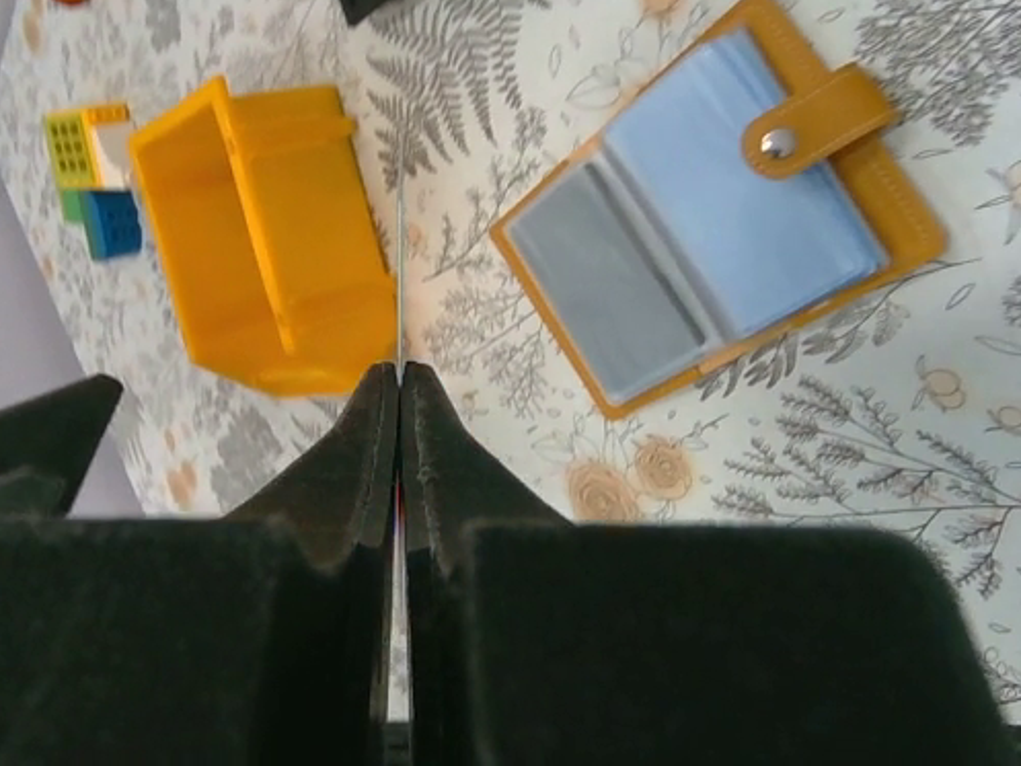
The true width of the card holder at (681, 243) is 9.9 cm.
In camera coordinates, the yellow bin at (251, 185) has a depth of 39.1 cm.
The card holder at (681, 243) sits 30.3 cm from the camera.
